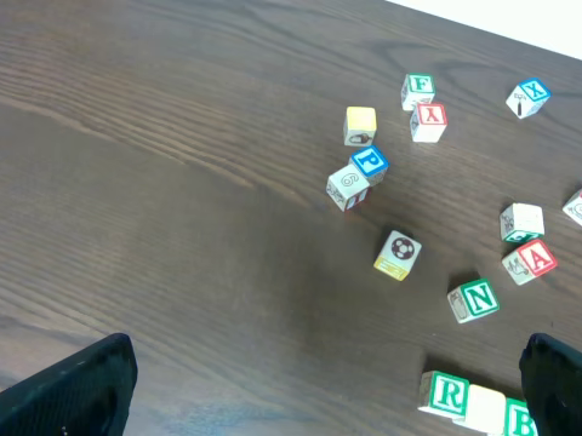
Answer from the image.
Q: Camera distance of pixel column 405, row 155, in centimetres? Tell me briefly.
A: I'd estimate 42.9cm.
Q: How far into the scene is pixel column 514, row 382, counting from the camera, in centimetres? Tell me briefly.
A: Its depth is about 32.8cm.
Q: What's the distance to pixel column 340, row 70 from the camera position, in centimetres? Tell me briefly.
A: Pixel column 340, row 70 sits about 48.3cm away.
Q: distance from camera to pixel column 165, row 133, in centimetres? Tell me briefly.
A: The depth is 43.7cm.
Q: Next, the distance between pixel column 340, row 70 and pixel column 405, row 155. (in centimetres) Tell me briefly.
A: 14.1cm or so.
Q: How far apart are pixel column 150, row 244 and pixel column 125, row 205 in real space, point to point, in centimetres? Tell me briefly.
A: Around 5.1cm, point to point.
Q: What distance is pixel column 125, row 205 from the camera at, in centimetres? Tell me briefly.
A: Roughly 39.9cm from the viewpoint.
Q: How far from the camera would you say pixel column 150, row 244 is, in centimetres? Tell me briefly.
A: It's 38.2cm away.
